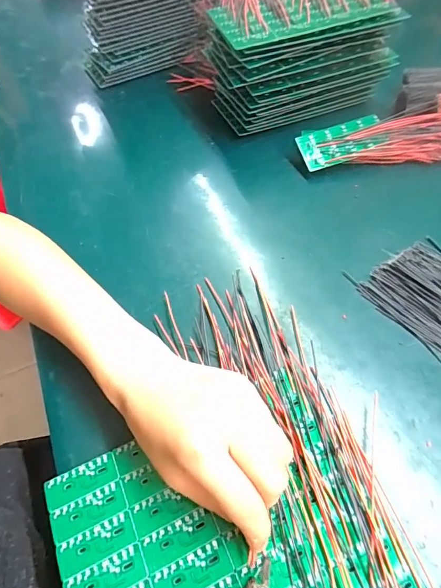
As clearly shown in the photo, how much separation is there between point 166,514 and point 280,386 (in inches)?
4.67

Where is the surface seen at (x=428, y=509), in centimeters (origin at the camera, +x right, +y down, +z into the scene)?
(13.4, 13.9, 24.6)

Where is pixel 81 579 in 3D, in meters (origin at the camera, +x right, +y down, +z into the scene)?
(-0.083, 0.172, 0.230)

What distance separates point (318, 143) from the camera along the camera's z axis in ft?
1.450

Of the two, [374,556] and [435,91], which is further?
[435,91]

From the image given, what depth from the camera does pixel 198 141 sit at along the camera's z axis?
1.641 feet

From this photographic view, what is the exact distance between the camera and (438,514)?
244mm

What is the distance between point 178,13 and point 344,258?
466 mm

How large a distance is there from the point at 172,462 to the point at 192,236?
0.244m

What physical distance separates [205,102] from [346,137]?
0.718ft

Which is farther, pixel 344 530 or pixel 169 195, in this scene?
pixel 169 195

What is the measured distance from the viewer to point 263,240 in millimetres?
386

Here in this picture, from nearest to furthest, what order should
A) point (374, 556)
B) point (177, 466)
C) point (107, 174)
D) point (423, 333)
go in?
point (177, 466) → point (374, 556) → point (423, 333) → point (107, 174)

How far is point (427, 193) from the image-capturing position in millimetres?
415

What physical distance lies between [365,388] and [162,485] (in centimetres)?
16.6

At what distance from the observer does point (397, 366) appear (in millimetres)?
304

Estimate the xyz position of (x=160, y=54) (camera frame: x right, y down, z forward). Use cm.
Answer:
(-9.4, -37.1, 59.2)

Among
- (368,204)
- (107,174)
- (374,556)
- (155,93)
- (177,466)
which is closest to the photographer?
(177,466)

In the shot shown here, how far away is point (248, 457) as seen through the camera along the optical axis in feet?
0.676

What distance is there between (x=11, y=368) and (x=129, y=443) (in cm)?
101.8

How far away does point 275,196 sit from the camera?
0.424 meters

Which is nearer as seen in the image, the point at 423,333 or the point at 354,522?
the point at 354,522

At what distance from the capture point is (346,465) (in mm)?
259
